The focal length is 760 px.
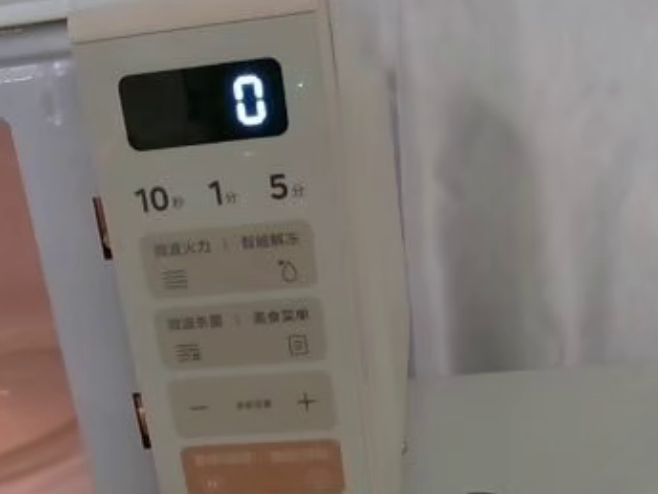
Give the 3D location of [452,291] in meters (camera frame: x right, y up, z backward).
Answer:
(0.099, -0.037, -0.607)

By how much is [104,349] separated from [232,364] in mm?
46

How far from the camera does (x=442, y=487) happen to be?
400mm

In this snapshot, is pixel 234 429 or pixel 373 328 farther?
pixel 373 328

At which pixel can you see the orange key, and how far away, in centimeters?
(266, 471), 26.9 centimeters

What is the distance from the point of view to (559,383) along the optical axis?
502 mm

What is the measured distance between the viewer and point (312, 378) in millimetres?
258

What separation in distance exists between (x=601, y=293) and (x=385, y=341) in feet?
1.064

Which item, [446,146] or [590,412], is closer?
[590,412]

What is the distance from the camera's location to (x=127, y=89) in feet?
0.782

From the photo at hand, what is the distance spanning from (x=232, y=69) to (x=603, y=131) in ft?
1.331

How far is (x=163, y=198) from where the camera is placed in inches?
9.71

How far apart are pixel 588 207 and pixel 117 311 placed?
421 mm

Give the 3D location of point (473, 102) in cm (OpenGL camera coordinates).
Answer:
(10.8, 10.8, -56.8)

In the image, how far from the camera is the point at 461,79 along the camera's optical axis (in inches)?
22.21

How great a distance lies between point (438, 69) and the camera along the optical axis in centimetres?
56.4

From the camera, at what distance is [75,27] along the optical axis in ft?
0.776

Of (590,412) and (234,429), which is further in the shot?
(590,412)
